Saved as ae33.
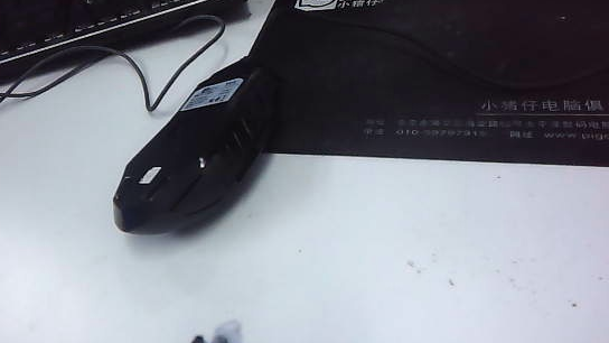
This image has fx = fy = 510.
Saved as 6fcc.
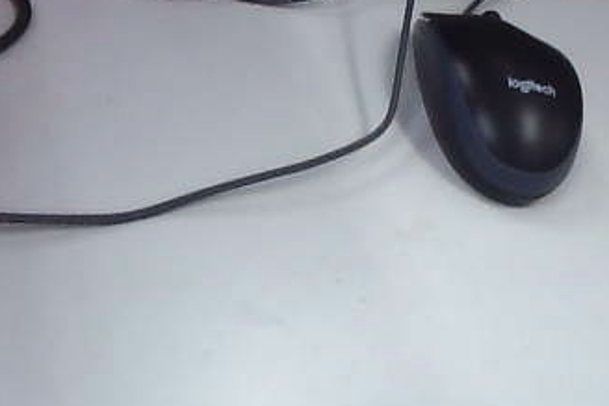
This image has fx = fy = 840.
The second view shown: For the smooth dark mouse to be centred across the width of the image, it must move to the left.
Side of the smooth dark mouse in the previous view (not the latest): left.
